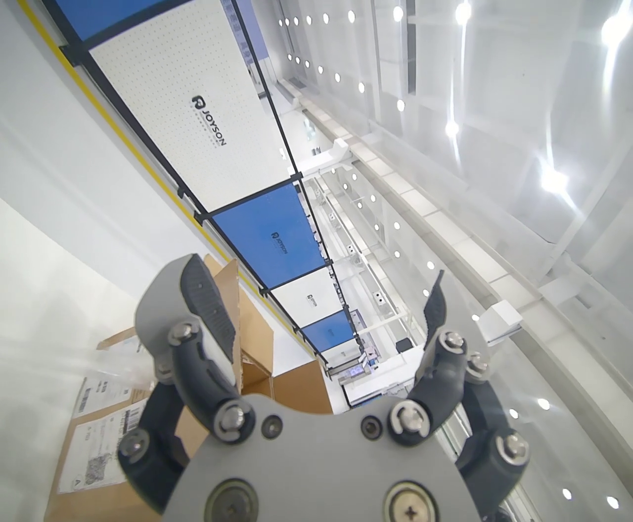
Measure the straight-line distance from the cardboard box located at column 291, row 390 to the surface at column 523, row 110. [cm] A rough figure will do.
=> That's roughly 848 centimetres.
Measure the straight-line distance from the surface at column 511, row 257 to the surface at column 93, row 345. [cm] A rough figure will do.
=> That's roughly 987 centimetres.
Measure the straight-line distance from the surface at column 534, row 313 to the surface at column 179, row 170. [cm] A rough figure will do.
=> That's roughly 919 centimetres.
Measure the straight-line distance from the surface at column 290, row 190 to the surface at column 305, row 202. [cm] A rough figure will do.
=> That's roughly 25 centimetres.
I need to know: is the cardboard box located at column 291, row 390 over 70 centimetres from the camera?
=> Nope
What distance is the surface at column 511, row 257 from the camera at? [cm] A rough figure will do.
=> The depth is 764 centimetres.
